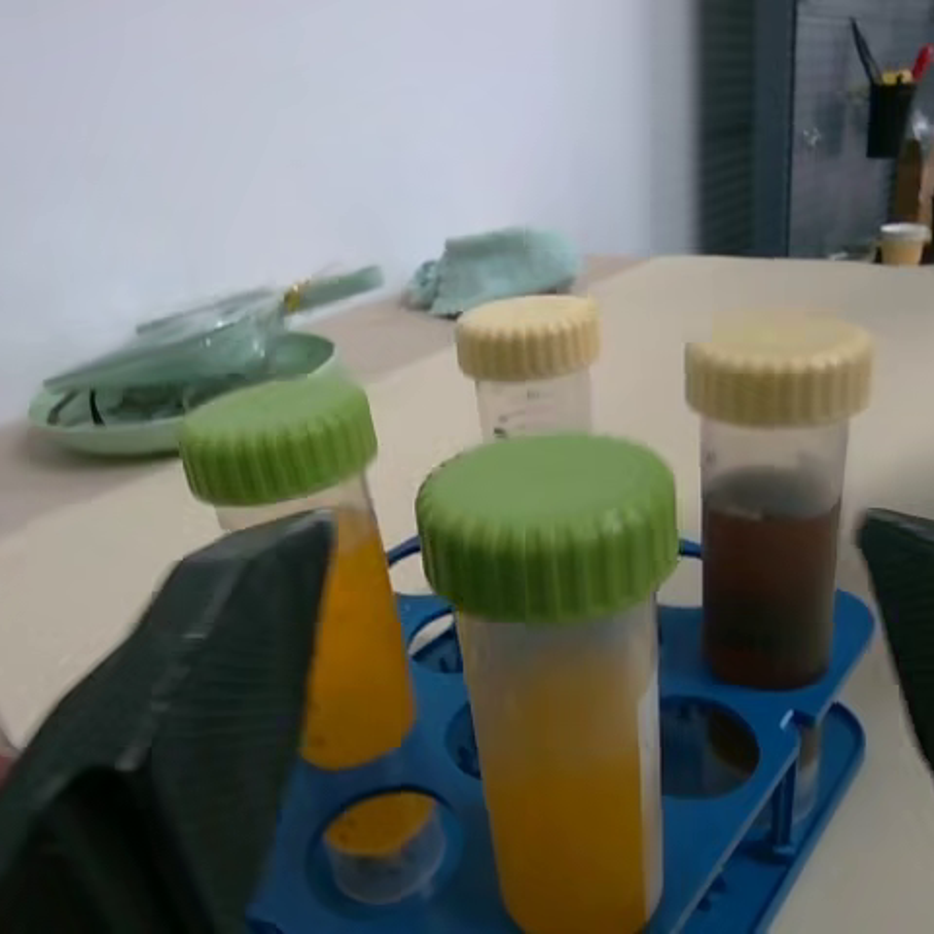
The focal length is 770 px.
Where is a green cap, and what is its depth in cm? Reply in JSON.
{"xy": [545, 530], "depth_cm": 9.1}
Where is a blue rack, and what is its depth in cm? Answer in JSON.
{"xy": [755, 870], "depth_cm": 16.7}
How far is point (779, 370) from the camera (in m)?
0.134
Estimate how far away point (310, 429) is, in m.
0.128
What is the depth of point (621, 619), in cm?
9.7
